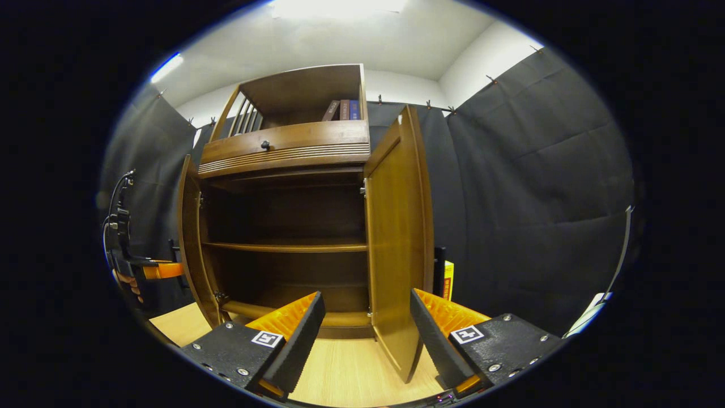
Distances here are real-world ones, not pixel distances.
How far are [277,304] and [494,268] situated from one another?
117.8cm

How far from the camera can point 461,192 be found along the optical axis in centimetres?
114.4

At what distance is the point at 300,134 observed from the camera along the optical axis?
484 mm

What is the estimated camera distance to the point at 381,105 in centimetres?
124.2

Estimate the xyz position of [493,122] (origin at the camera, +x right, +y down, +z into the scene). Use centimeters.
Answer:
(83.6, -62.9, 82.7)

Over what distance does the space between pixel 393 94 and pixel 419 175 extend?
2645 millimetres

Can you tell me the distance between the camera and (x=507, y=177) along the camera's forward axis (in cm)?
79.1

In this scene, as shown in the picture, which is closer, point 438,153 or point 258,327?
point 258,327

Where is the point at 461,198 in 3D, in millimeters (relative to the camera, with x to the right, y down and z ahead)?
(685, -76, 1138)

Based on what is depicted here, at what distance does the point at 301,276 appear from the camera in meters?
0.867

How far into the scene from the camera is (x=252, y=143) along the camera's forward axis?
0.464m

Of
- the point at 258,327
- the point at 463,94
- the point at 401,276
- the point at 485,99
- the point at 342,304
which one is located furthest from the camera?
the point at 463,94

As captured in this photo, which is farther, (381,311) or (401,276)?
(381,311)

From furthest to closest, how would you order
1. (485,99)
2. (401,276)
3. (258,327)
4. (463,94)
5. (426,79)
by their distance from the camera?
1. (426,79)
2. (463,94)
3. (485,99)
4. (401,276)
5. (258,327)

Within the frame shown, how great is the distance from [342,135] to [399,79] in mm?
2780

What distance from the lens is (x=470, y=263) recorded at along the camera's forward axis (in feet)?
3.467

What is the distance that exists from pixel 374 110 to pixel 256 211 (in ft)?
3.805

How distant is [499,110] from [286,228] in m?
1.492

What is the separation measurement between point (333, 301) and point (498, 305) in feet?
3.199

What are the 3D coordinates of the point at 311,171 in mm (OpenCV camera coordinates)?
(-149, -116, 485)

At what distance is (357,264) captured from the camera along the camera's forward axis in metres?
0.893

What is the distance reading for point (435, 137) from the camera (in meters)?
1.213

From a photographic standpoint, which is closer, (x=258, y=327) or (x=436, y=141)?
(x=258, y=327)
